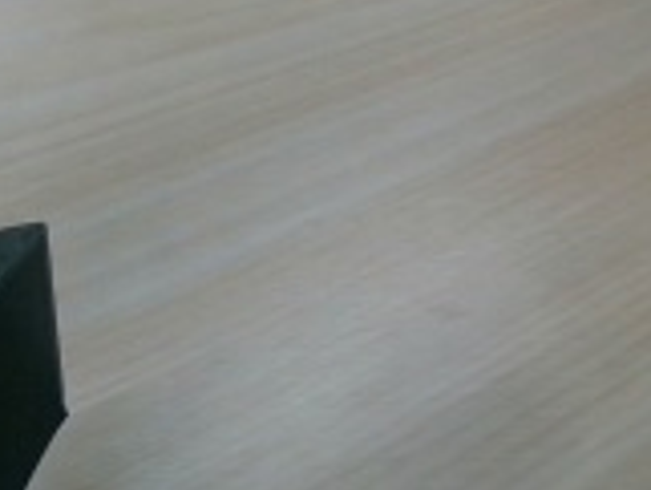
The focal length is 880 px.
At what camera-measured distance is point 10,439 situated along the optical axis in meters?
0.08

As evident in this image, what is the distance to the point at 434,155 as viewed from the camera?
148 mm

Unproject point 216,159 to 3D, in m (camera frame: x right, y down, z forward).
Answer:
(-0.018, -0.014, 0.143)

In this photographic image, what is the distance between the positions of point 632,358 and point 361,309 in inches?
1.64

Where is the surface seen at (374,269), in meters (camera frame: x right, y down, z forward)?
(0.007, 0.004, 0.136)

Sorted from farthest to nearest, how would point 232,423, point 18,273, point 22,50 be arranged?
point 22,50 > point 232,423 > point 18,273

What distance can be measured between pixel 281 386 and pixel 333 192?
0.03m

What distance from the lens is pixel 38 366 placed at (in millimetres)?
89

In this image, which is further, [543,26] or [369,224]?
[543,26]

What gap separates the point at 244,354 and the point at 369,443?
0.071 feet

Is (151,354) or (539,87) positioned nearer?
(151,354)

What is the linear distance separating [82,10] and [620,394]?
11.1 cm

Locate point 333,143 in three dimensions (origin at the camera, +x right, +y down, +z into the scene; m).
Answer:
(0.001, -0.017, 0.147)

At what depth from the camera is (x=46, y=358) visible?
9.1cm

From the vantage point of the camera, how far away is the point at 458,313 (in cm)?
13.4

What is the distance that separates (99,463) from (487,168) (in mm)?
77

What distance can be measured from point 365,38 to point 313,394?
0.07m

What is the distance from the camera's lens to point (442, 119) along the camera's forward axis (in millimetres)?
152

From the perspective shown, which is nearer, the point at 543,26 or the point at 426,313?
the point at 426,313

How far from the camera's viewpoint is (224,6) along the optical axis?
160 mm

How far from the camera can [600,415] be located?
0.422 feet

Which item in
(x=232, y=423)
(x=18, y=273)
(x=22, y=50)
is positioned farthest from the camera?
(x=22, y=50)

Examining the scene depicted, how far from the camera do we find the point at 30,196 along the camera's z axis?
0.445ft
